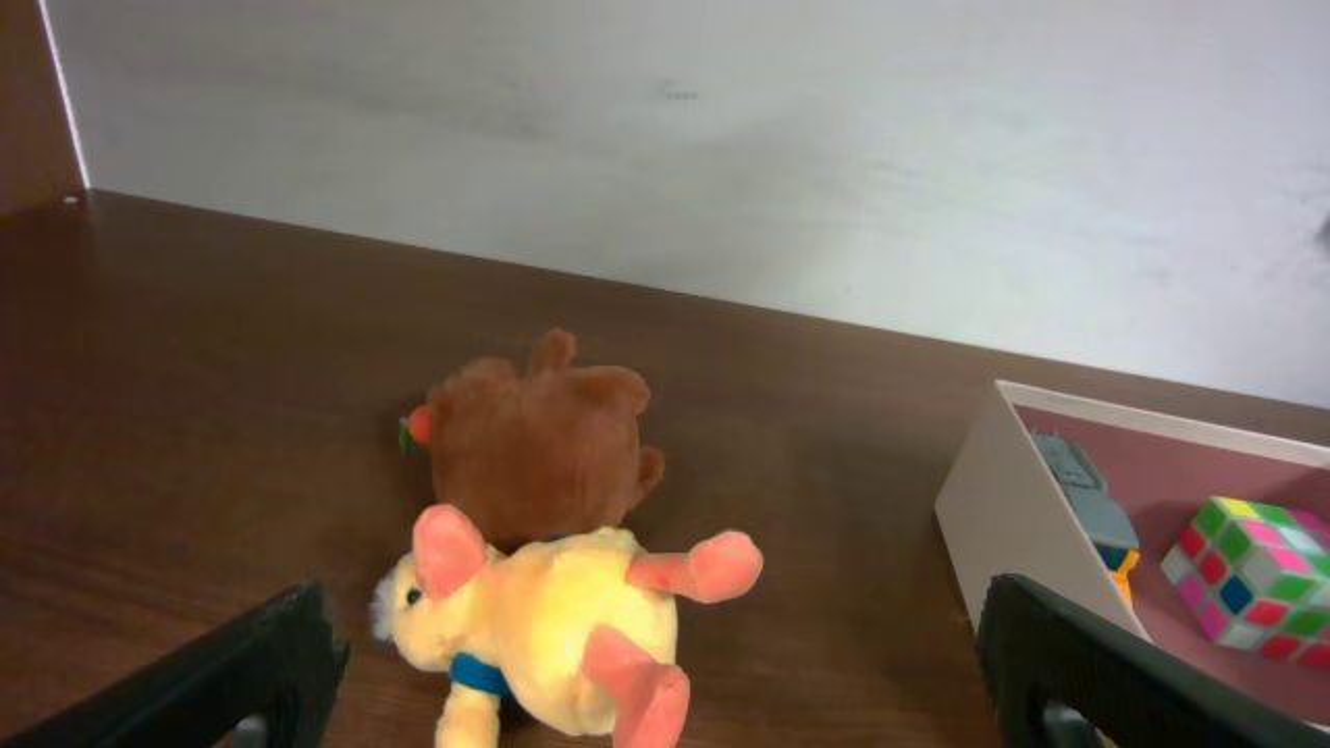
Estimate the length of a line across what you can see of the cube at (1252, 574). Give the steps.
Real size: about 7.5 cm
Edges: (1238, 647), (1266, 506)
Apparent size = sqrt((1266 - 1238)^2 + (647 - 506)^2) = 144 px
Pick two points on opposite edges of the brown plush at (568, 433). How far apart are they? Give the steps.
Real size: about 10.3 cm
Edges: (435, 487), (647, 402)
Apparent size = sqrt((647 - 435)^2 + (487 - 402)^2) = 228 px
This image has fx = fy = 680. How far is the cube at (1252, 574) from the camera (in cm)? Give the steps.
Depth = focal length * real size / apparent size = 680 * 7.5 / 144 = 35.4 cm
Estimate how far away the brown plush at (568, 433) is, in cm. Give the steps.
Depth = focal length * real size / apparent size = 680 * 10.3 / 228 = 30.7 cm
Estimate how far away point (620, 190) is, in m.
0.587
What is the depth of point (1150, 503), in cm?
38.3
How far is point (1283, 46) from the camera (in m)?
0.502
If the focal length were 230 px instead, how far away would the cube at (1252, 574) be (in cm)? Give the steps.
Depth = focal length * real size / apparent size = 230 * 7.5 / 144 = 12.0 cm
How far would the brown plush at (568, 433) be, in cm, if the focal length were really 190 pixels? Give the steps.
Depth = focal length * real size / apparent size = 190 * 10.3 / 228 = 8.6 cm
